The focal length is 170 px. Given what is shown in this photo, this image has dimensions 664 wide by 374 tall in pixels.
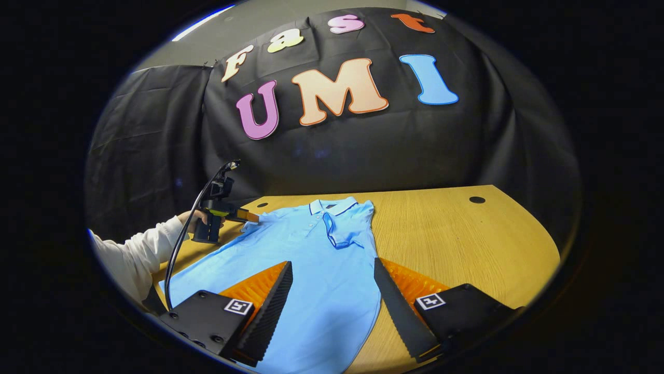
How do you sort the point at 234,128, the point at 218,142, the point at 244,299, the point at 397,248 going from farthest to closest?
the point at 218,142, the point at 234,128, the point at 397,248, the point at 244,299

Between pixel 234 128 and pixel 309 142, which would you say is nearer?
pixel 309 142

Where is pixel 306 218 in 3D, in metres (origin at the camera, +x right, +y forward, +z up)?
(-0.078, 0.487, -0.093)

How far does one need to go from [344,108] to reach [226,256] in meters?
0.685

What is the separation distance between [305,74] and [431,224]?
79.4 cm

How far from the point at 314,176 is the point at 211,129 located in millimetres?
832

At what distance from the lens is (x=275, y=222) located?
1.620ft

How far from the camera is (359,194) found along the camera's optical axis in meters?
0.656

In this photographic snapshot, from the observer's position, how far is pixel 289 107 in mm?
629

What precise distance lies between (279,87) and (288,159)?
41.1 centimetres

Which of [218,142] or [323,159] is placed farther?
[218,142]

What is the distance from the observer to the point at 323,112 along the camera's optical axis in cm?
60.3

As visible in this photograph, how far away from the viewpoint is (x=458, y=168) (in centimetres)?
50.3

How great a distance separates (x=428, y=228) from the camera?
12.52 inches

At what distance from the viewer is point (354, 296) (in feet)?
0.622

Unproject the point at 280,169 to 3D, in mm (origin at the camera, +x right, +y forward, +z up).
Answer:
(-249, 766, 121)

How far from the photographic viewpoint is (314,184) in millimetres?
746

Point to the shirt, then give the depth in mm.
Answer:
[312, 270], 262 mm
